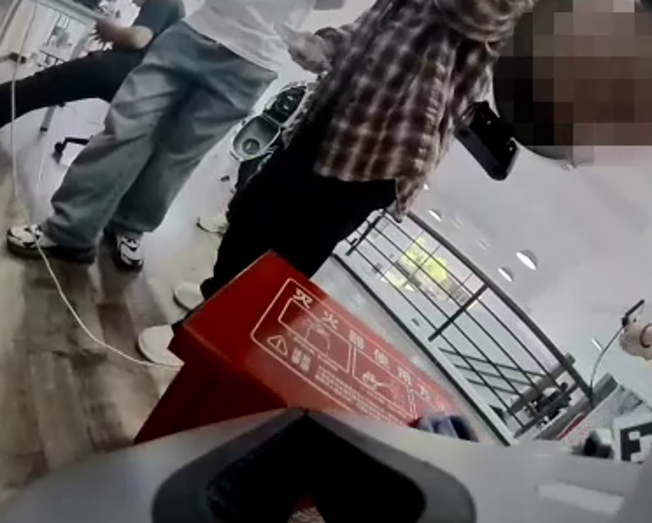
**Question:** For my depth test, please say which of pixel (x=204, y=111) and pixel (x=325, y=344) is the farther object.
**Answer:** pixel (x=204, y=111)

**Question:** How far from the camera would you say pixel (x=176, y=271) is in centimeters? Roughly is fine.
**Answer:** 102

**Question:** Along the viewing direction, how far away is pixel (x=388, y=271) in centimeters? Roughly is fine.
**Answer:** 342

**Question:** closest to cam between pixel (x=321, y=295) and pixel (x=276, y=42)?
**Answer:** pixel (x=321, y=295)

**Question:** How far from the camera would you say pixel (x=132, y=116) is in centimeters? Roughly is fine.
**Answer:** 58

